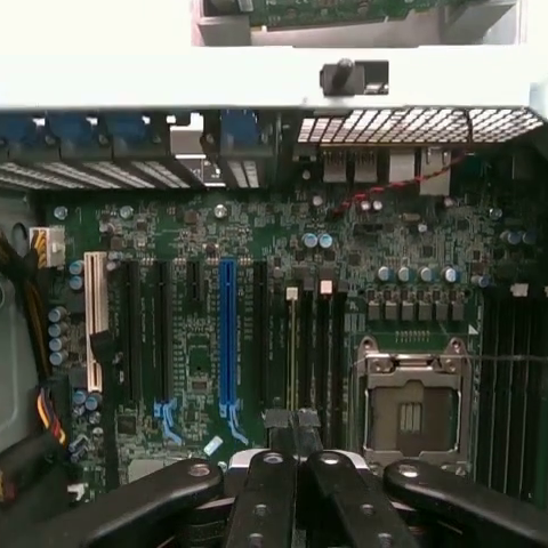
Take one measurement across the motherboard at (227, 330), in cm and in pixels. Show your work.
Physical size ~ 27.2 cm
Opposite edges: (49, 344), (482, 312)
Size in pixels = sqrt((482 - 49)**2 + (344 - 312)**2) = 434 px
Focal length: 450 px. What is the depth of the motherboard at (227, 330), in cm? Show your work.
Distance from the camera = focal length * physical size / size in pixels = 450 * 27.2 / 434 = 28.2 cm
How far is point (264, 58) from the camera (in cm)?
12.7
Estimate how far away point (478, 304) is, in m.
0.281
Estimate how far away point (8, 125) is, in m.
0.163
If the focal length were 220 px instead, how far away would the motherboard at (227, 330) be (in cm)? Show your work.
Distance from the camera = focal length * physical size / size in pixels = 220 * 27.2 / 434 = 13.8 cm
